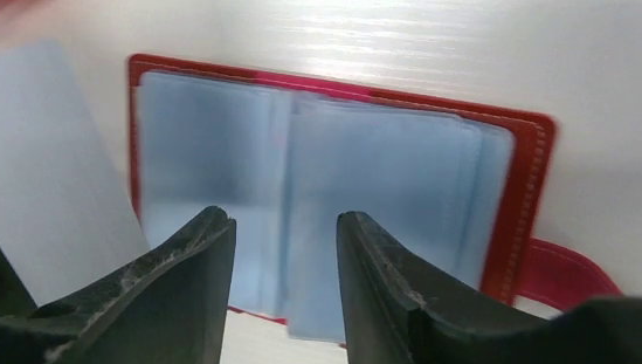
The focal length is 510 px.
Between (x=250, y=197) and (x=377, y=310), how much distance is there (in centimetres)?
12.1

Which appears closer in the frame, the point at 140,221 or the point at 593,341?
the point at 593,341

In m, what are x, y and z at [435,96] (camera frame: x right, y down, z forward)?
(0.037, -0.028, 0.166)

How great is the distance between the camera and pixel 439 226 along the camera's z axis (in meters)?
0.175

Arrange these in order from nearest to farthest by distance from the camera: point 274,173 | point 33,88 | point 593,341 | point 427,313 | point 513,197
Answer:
point 593,341, point 427,313, point 33,88, point 513,197, point 274,173

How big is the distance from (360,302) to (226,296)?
47mm

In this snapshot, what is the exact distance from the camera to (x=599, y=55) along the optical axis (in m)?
0.146

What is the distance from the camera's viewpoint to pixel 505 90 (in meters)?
0.158

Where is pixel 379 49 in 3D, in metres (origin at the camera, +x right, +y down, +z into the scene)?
(0.019, -0.044, 0.167)

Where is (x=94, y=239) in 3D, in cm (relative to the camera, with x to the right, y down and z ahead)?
(-6.4, 1.6, 14.0)

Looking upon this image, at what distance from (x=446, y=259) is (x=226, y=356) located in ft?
0.392

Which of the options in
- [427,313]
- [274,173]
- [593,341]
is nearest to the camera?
[593,341]

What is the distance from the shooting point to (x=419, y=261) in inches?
3.95

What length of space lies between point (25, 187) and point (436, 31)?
128mm

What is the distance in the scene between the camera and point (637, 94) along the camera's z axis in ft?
0.480

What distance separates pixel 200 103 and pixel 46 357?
0.160m

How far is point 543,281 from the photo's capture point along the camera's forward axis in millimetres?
173

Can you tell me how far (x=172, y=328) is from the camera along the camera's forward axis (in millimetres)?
76

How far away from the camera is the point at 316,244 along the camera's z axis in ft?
0.641

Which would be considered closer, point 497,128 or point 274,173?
point 497,128

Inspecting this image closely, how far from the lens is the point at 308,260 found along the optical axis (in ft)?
0.652

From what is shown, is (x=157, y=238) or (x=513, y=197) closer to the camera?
(x=513, y=197)
